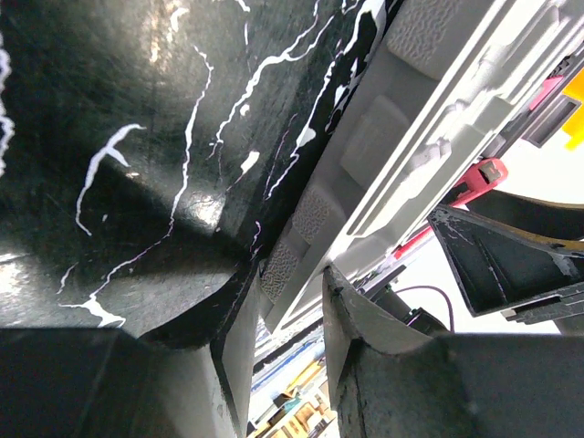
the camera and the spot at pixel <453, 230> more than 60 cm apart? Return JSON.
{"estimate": false}

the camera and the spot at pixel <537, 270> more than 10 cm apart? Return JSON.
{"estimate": true}

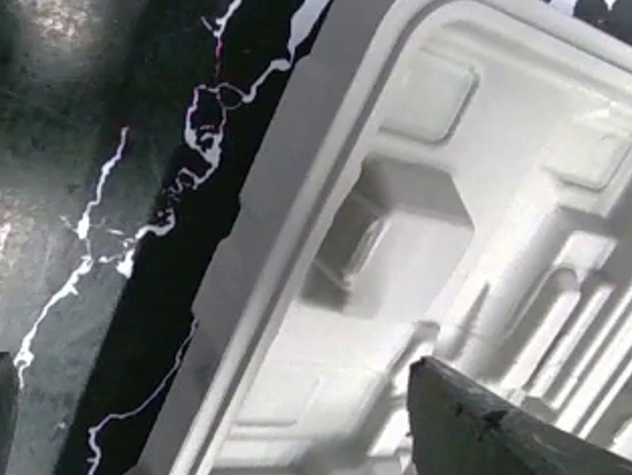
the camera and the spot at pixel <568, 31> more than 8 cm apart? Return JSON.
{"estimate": true}

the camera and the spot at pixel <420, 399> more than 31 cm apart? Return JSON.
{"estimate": false}

